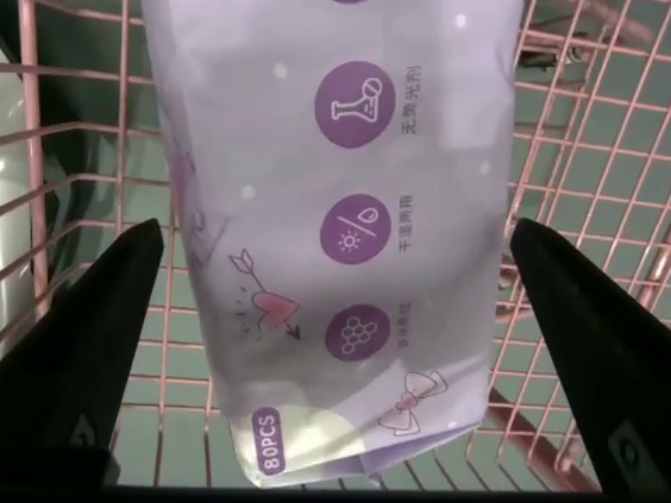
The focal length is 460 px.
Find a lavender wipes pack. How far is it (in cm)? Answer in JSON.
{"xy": [341, 322], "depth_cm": 12.8}
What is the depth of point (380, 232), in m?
0.121
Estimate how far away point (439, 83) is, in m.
0.110
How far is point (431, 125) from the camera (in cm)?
11.3
